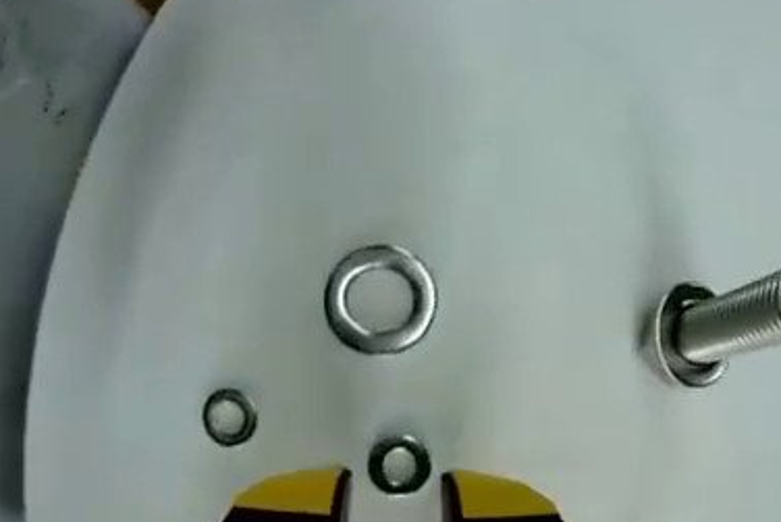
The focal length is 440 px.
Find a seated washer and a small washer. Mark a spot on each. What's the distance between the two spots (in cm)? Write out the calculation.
Seated washer: at (665, 340), depth ≈ 11.8 cm
Small washer: at (401, 462), depth ≈ 12.5 cm
Difference across the image ≈ 9.2 cm
Depth difference = 12.5 - 11.8 = 0.7 cm
Total distance = √(difference across the image² + depth difference²) = √(9.2² + 0.7²) = 9.2 cm
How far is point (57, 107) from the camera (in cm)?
15.6
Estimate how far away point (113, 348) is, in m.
0.139
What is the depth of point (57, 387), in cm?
13.6
